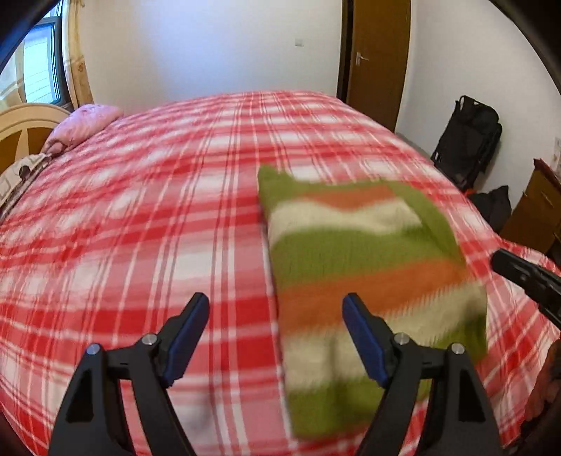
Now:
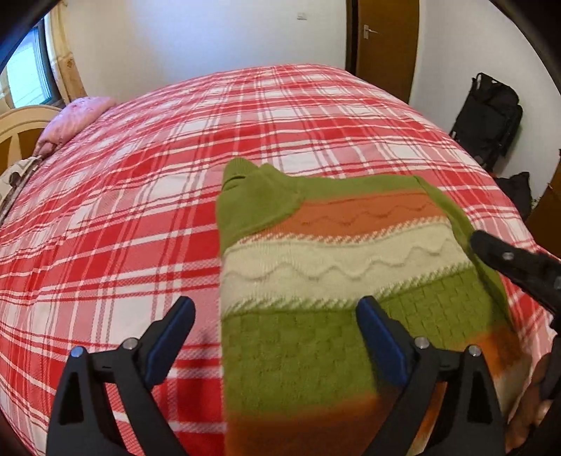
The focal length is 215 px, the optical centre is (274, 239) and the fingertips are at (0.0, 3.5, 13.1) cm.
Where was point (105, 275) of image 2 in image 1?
[163, 245]
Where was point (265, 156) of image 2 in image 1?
[280, 171]
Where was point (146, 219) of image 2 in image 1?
[195, 206]
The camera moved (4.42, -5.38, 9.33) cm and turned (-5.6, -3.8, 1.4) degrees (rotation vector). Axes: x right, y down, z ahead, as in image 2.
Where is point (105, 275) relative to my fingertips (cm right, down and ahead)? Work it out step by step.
Match in image 1: (163, 245)
Lens distortion: too large to triangulate
Estimated depth ≈ 16.1 cm
Right of the camera ≈ -16.6 cm
Down from the camera ≈ 3.6 cm
Offset = (right, down, depth) - fingertips = (-16.6, 3.6, 16.1) - (0.0, 3.5, 13.1) = (-16.6, 0.1, 3.0) cm
Between the fingers? no
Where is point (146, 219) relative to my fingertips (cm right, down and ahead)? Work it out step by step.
Match in image 1: (195, 206)
Lens distortion: too large to triangulate
Estimated depth ≈ 20.4 cm
Right of the camera ≈ -14.0 cm
Down from the camera ≈ -2.2 cm
Offset = (right, down, depth) - fingertips = (-14.0, -2.2, 20.4) - (0.0, 3.5, 13.1) = (-14.0, -5.7, 7.3) cm
Between the fingers? no
